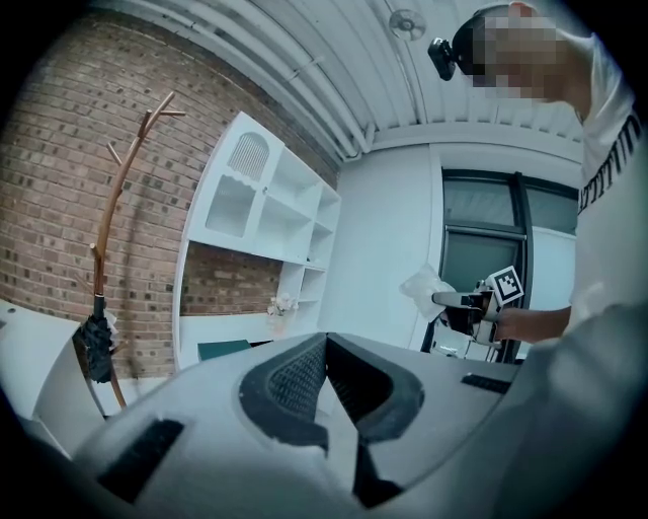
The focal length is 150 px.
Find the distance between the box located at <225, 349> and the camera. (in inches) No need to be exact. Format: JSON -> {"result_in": 21}
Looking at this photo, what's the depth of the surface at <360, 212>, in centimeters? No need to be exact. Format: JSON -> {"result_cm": 155}
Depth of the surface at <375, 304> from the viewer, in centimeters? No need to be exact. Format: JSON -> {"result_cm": 130}
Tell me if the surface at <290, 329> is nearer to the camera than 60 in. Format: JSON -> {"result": true}
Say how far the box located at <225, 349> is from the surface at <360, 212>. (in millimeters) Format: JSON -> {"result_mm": 1574}
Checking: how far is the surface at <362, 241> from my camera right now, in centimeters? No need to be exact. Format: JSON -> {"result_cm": 148}
